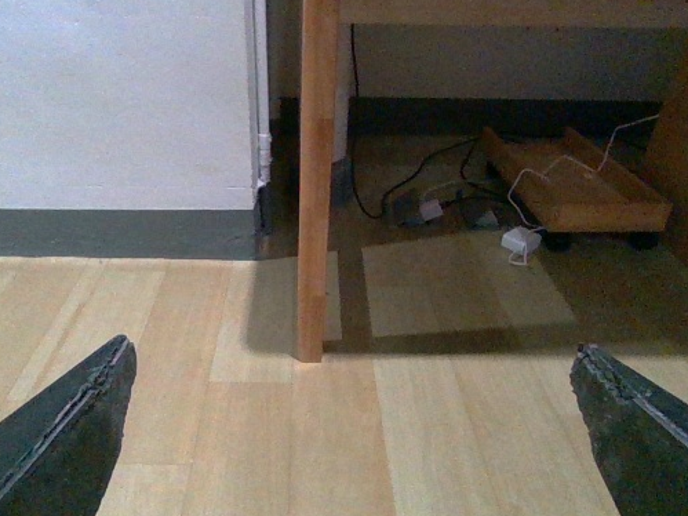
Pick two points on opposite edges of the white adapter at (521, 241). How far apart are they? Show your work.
Actual size ~ 6.8 cm
Edge pixels: (504, 234), (537, 248)
Apparent size = sqrt((537 - 504)**2 + (248 - 234)**2) = 36 px
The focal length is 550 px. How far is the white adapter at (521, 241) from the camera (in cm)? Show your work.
Distance = focal length * actual size / apparent size = 550 * 6.8 / 36 = 103.9 cm
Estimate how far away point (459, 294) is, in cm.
99.0
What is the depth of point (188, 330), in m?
0.897
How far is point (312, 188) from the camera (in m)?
0.685
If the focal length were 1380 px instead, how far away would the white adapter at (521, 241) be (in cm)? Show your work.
Distance = focal length * actual size / apparent size = 1380 * 6.8 / 36 = 260.7 cm
